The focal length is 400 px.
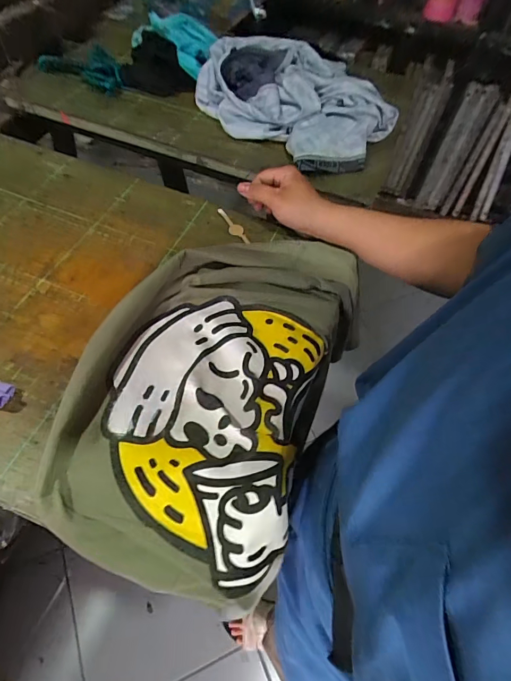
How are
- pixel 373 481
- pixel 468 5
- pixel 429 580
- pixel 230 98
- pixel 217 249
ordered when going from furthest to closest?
pixel 468 5 > pixel 230 98 > pixel 217 249 > pixel 373 481 > pixel 429 580

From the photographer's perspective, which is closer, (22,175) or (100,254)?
(100,254)

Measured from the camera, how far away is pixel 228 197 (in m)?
0.657

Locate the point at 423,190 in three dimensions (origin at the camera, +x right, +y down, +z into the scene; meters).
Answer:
(0.792, -0.710, 1.885)

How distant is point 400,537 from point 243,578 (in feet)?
0.407

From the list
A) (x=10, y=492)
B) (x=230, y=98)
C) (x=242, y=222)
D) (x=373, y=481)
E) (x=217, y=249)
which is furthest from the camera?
(x=230, y=98)

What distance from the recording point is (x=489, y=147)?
1716 mm

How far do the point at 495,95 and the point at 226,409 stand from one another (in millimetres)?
1936

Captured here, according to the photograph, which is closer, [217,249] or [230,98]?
[217,249]

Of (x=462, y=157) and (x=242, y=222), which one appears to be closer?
(x=242, y=222)

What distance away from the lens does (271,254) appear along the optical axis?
1.500 ft

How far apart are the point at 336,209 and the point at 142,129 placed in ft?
1.222

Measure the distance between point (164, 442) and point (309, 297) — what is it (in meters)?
0.218

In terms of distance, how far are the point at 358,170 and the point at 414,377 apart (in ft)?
1.385

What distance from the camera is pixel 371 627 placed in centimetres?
23.9

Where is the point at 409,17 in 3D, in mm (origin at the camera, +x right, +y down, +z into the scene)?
(673, -1413, 1746)

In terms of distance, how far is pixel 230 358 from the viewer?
392mm

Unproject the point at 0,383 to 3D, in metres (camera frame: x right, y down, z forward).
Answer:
(-0.230, 0.039, 0.359)

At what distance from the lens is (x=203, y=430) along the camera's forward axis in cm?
35.1

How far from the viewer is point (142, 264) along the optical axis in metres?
0.466

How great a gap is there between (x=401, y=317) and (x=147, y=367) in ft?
1.618

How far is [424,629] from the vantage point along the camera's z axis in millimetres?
193

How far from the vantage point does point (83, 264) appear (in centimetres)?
45.2
